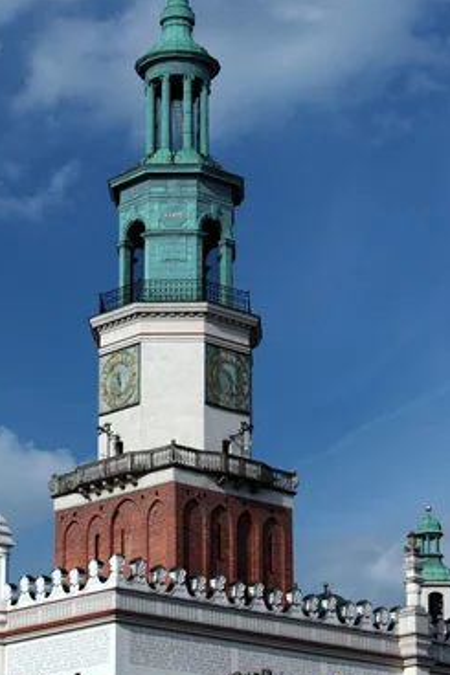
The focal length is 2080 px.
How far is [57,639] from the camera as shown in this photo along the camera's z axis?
71.1 m

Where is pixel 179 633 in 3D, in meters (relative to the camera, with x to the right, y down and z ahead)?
(-1.57, 10.08, 71.20)

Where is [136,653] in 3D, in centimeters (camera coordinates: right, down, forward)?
(-294, 1055, 6975)

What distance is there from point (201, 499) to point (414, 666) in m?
10.2

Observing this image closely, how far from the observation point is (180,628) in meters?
71.3

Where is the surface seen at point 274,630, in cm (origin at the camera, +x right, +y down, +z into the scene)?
(176, 1041, 7448)

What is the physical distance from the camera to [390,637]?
79.0 m

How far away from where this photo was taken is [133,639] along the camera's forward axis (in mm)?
69791

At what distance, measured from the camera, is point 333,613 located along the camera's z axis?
253ft

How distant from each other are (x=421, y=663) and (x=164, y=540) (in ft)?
35.2

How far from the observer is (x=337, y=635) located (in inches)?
3024

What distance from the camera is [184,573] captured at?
72503 millimetres

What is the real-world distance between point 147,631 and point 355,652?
1023 centimetres

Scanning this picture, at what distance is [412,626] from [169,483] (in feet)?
34.9

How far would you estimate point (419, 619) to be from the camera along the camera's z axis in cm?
7968

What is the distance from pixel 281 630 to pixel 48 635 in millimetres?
8718

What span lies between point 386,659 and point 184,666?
1045cm

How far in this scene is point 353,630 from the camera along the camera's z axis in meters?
77.7
